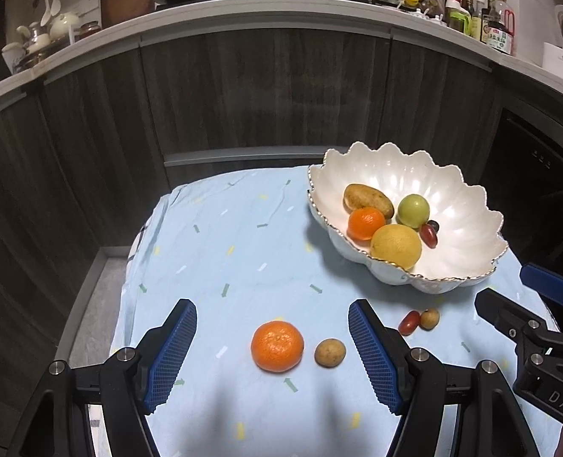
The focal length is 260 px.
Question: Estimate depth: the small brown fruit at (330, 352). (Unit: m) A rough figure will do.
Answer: 0.20

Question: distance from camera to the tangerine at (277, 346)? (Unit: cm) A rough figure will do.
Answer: 19

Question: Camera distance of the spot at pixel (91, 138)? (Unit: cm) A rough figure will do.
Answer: 56

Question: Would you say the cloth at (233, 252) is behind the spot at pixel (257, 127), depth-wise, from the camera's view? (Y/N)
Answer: N

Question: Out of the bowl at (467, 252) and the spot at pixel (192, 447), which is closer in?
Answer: spot at pixel (192, 447)

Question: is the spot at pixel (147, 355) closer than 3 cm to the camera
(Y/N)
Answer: N

